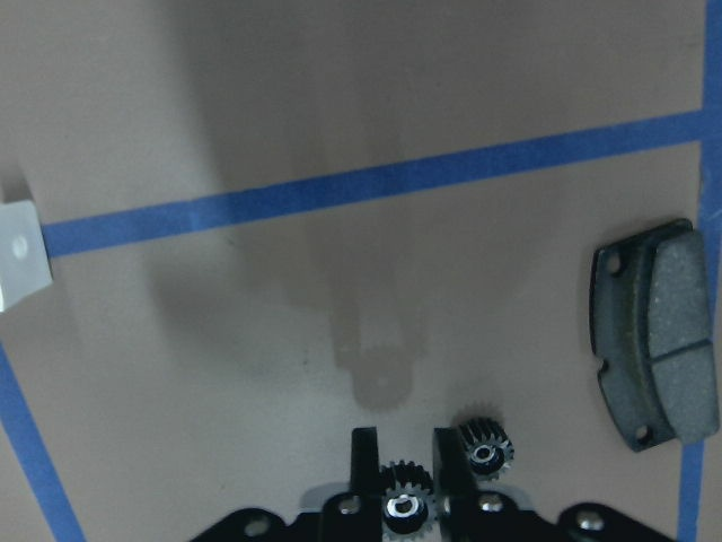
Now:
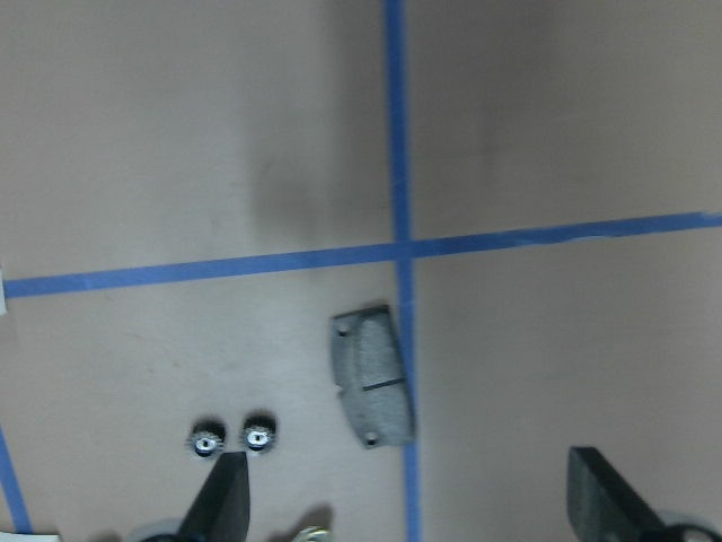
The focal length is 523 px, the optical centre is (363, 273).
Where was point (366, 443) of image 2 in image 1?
[633, 443]
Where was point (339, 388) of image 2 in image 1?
[599, 363]
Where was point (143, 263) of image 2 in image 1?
[289, 175]
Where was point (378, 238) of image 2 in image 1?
[675, 104]
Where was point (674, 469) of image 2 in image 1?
out of view
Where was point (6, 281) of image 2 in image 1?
[45, 226]
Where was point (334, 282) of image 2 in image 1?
[601, 186]
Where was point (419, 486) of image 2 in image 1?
[697, 499]
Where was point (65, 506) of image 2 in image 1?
out of view
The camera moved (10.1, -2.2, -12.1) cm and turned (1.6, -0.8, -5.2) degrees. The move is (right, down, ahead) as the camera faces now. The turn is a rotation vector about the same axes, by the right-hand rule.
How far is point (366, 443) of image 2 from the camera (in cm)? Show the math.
Match in image 1: (633, 443)
Lens distortion: small
Corrected for the turn = (633, 443) rotated by (-1.6, 0.8, 5.2) degrees = (628, 485)
Parallax in x = 628 − 366 = 262 px
Pixels from centre = 628 − 363 = 265 px
Depth = (focal length × move right − pixels from centre × move ahead) / parallax = (523 × 10.1 − 265 × (-12.1)) / 262 = (5282.3 − (-3206.5)) / 262 = 8488.8 / 262 = 32.4 cm
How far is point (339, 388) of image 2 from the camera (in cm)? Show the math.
Match in image 1: (599, 363)
Lens distortion: small
Corrected for the turn = (599, 363) rotated by (-1.6, 0.8, 5.2) degrees = (599, 400)
Parallax in x = 599 − 339 = 260 px
Pixels from centre = 599 − 363 = 236 px
Depth = (focal length × move right − pixels from centre × move ahead) / parallax = (523 × 10.1 − 236 × (-12.1)) / 260 = (5282.3 − (-2855.6)) / 260 = 8137.9 / 260 = 31.3 cm
